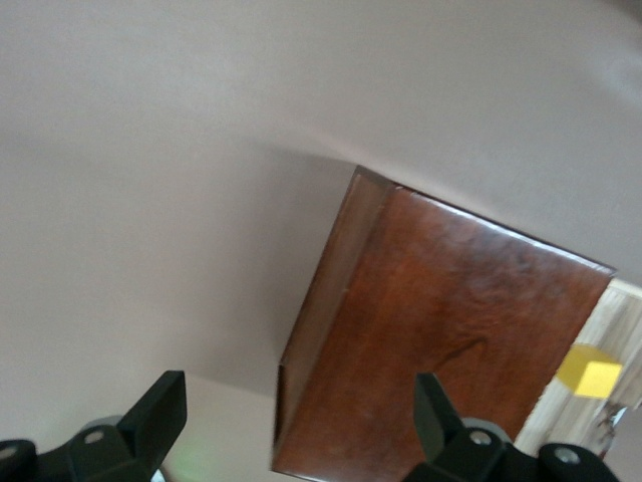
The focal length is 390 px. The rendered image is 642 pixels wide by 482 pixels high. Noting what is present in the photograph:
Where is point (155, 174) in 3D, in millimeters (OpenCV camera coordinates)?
(-234, -99, 539)

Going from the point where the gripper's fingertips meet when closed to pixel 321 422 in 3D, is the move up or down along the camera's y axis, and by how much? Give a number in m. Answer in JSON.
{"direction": "down", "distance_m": 0.128}

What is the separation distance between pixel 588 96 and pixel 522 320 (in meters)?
0.37

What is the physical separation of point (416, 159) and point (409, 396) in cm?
32.2

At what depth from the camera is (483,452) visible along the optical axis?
9.9 centimetres

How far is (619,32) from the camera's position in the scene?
533mm

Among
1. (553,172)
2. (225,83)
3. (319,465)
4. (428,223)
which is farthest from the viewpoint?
(553,172)

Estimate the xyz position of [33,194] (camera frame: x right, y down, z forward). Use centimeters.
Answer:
(-40.3, -7.1, 53.4)

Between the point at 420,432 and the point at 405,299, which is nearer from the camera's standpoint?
the point at 420,432

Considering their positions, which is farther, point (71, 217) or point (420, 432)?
point (71, 217)

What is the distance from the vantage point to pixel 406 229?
369 millimetres

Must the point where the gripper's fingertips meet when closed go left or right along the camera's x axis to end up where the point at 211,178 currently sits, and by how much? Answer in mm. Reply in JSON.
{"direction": "left", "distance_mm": 149}

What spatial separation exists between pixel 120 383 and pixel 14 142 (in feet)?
1.26

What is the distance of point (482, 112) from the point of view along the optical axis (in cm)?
54.9

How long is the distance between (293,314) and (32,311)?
390mm

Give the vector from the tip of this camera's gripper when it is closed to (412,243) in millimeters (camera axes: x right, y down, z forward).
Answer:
(95, -64, 208)

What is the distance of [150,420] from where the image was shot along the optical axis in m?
0.12

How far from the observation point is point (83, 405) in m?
0.62

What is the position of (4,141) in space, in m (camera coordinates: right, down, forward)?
(-0.426, -0.139, 0.514)

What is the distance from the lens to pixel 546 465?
0.306ft

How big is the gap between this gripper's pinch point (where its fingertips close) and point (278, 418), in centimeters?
35.4

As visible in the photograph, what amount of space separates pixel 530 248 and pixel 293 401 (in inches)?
11.69

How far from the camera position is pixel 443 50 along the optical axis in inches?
20.62

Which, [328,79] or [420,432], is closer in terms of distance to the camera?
[420,432]

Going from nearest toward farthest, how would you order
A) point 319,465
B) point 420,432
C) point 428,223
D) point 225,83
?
point 420,432
point 428,223
point 319,465
point 225,83

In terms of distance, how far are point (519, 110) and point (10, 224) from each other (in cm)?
73.8

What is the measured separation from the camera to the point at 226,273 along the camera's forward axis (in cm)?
58.4
